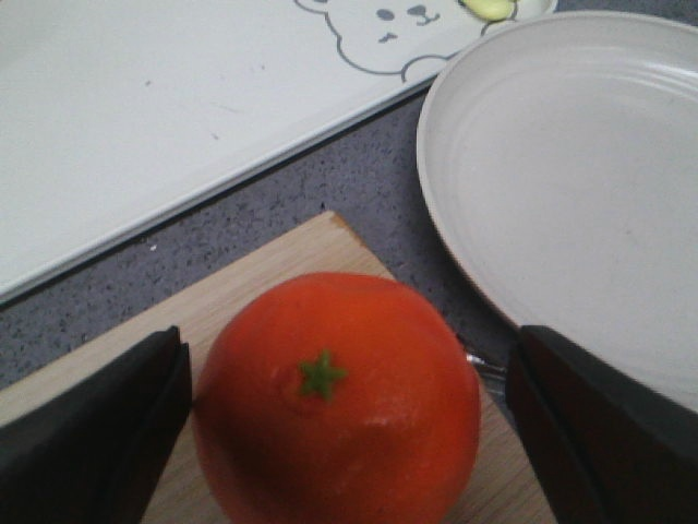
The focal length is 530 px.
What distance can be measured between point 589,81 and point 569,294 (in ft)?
0.386

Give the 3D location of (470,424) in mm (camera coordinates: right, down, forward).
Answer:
(26, 40, 115)

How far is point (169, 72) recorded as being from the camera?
0.258 metres

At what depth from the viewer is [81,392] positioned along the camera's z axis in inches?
3.11

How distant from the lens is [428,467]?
0.341ft

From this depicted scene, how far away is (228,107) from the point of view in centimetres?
24.6

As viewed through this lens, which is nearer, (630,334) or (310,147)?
(630,334)

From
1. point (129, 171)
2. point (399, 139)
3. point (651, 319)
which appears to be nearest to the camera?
point (651, 319)

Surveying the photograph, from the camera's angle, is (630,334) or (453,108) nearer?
(630,334)

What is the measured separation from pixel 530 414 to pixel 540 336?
0.050 feet

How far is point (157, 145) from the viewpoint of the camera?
0.761 feet

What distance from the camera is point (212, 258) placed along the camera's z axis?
204mm

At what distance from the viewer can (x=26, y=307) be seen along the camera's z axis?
190mm

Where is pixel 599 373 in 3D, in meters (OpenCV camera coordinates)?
(0.039, 0.021, 0.084)

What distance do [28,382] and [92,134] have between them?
4.46 inches

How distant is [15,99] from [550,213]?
24.0 centimetres

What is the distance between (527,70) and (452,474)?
206 mm

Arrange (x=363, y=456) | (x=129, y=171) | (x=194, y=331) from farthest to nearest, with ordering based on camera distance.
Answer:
1. (x=129, y=171)
2. (x=194, y=331)
3. (x=363, y=456)

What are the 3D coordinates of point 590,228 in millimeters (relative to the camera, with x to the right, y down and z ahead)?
(98, -4, 219)

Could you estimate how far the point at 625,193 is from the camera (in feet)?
0.755

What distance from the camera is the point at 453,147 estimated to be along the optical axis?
231 millimetres

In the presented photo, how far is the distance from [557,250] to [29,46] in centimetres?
26.3

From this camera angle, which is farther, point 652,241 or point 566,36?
point 566,36
